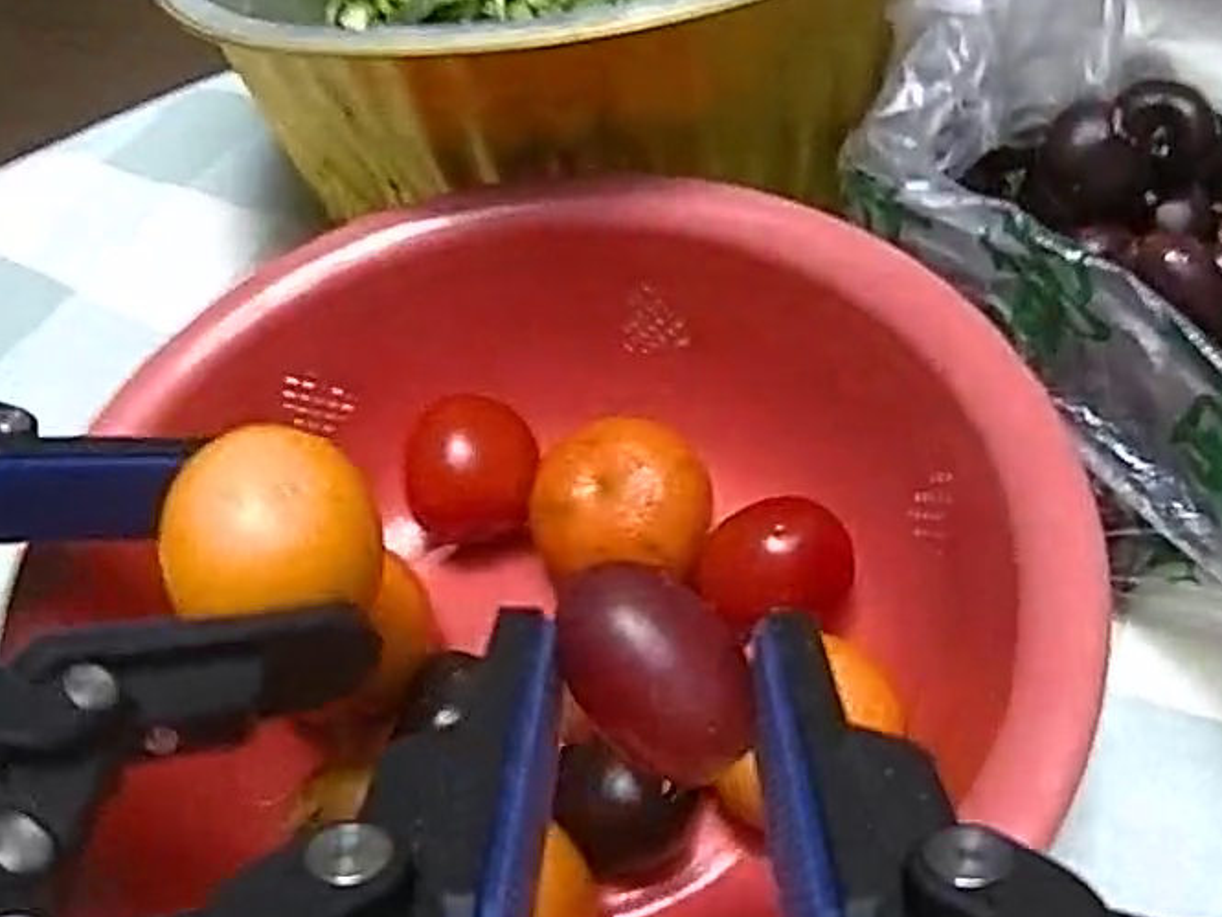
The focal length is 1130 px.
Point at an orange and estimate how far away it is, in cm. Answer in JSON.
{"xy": [622, 491], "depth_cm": 22.2}
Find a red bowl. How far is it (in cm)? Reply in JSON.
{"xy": [734, 316], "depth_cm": 24.2}
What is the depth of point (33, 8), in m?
1.695
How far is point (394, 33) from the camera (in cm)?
22.1
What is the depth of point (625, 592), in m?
0.121
